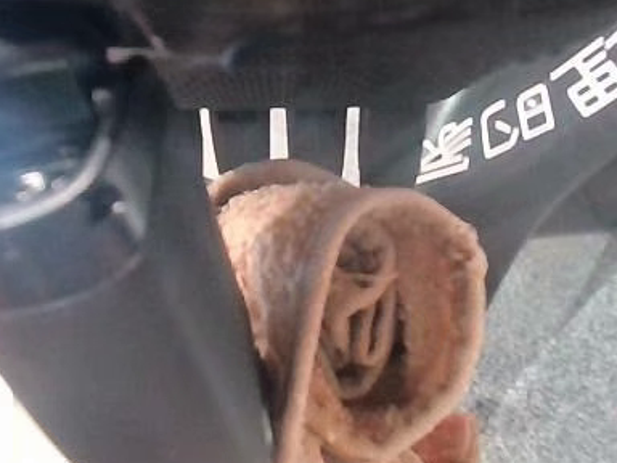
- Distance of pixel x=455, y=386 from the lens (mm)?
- Pixel x=455, y=386 sits about 85 mm away.
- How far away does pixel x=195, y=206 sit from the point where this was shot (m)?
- 0.061 m or so.
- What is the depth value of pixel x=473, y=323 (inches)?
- Approximately 3.4 in.
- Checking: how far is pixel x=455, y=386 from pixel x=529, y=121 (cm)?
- Looks like 12.6 cm.
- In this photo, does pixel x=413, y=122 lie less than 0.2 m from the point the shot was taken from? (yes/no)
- Yes.
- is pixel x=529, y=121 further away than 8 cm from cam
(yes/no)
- Yes.
